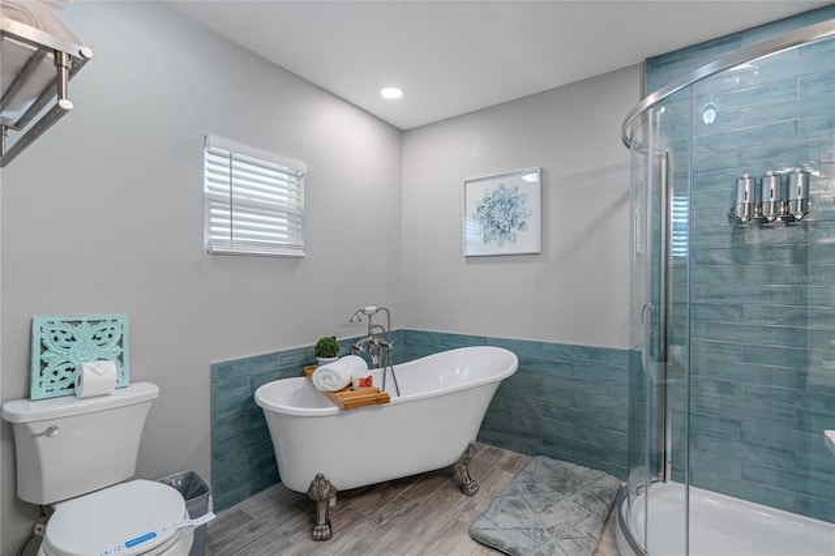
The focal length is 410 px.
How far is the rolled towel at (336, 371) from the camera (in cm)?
212.3
